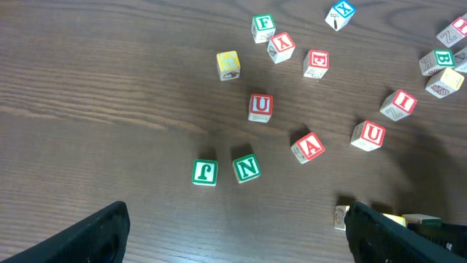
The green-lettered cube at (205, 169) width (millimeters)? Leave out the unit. 30
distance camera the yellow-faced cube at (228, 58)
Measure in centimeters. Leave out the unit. 35
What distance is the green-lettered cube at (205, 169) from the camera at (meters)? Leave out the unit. 0.30
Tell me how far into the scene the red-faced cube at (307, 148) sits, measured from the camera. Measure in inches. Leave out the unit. 12
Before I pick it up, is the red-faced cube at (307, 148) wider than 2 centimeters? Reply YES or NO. YES
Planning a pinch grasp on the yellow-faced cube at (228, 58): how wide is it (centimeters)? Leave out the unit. 3
